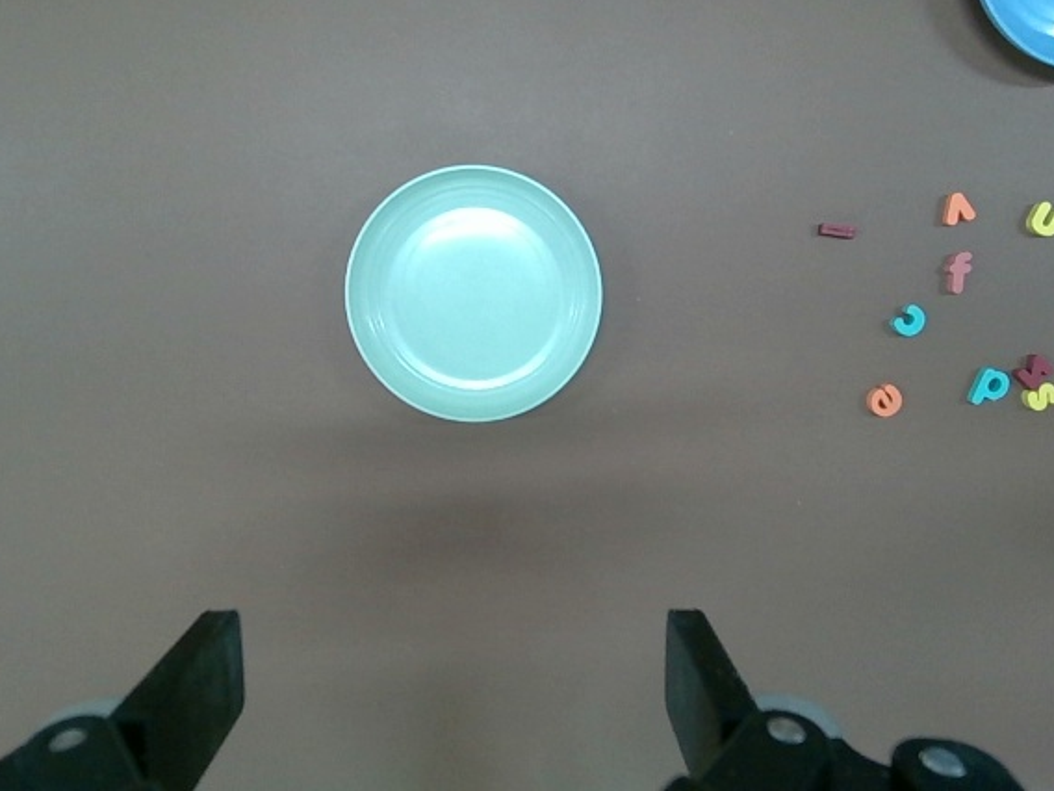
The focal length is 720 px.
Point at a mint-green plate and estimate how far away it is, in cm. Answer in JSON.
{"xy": [472, 270], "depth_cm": 57.0}
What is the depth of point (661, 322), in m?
0.58
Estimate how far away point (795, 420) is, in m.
0.59
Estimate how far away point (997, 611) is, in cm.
61.7
